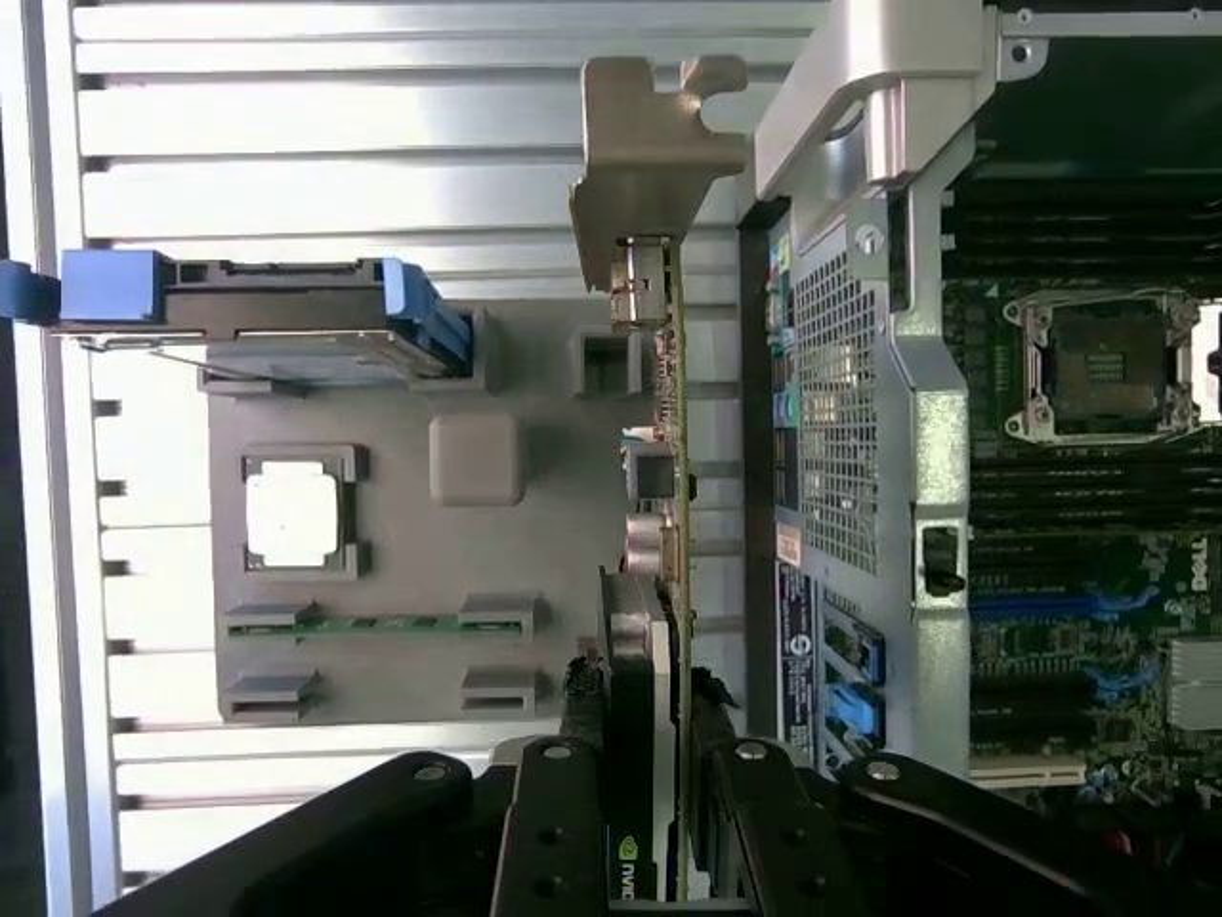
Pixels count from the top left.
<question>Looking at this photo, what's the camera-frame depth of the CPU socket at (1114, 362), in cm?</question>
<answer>Approximately 36.6 cm.</answer>
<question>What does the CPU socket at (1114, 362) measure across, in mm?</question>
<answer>Around 89 mm across.</answer>
